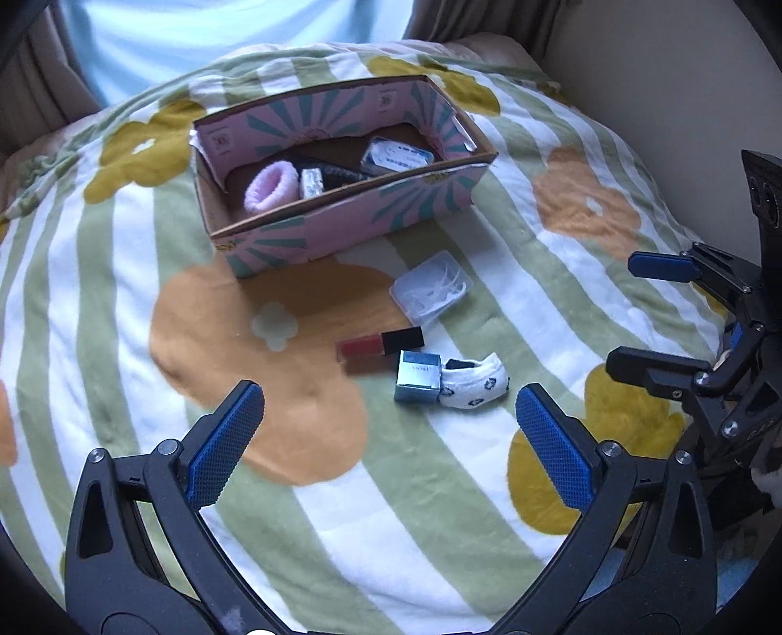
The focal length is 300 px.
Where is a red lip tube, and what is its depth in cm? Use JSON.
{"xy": [376, 345], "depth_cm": 25.8}
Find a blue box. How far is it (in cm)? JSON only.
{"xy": [416, 378], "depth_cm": 23.4}
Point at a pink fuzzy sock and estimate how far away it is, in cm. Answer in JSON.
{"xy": [275, 186], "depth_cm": 27.7}
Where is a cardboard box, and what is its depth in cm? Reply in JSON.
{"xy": [330, 122], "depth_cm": 31.5}
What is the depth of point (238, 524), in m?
0.17
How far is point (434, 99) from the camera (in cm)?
32.3
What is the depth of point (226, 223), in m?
0.25
